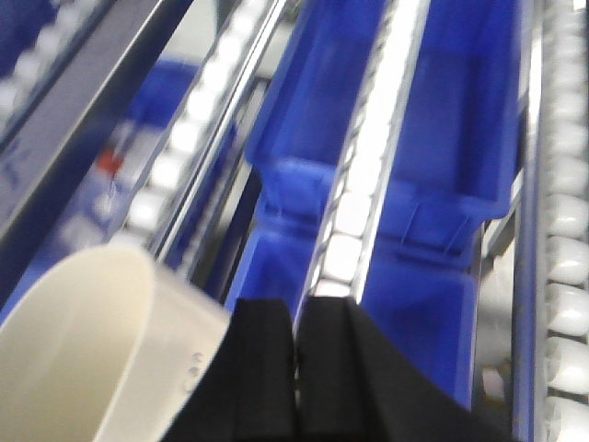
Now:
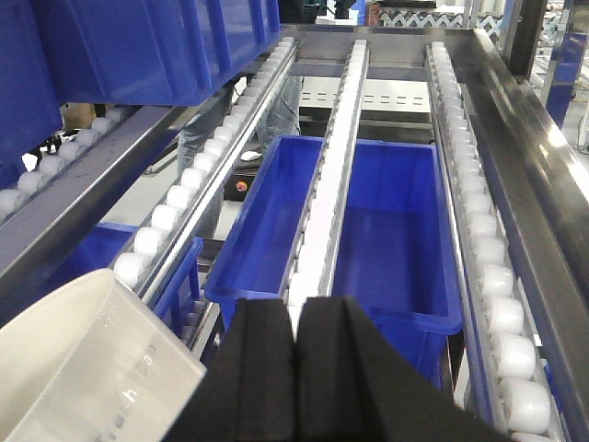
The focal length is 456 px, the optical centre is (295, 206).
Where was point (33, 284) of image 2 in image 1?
[71, 186]
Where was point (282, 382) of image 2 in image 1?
on the gripper
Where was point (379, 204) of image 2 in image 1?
[441, 43]
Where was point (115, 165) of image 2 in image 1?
[142, 33]
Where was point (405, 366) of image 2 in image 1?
on the gripper
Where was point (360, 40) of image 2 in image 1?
out of view
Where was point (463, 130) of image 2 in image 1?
out of view
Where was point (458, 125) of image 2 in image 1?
out of view
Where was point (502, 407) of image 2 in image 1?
[545, 366]
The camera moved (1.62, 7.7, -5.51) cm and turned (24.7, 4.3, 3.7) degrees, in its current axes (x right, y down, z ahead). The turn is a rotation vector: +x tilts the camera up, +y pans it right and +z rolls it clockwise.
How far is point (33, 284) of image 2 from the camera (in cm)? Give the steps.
In image 1: (71, 186)
Lens distortion: small
Corrected for the turn = (71, 186) rotated by (-24.7, -4.3, -3.7) degrees = (10, 414)
Disparity in y = 414 - 284 = 130 px
Pixels from centre = 414 - 206 = 208 px
Depth = (focal length * move down - pixels from centre * move ahead) / disparity = (456 * 7.7 - 208 * (-5.51)) / 130 = (3511.2 - (-1146.08)) / 130 = 4657.28 / 130 = 35.8 cm
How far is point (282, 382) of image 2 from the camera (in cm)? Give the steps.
In image 1: it moves with the camera, so can't triangulate
Depth ≈ 8.5 cm
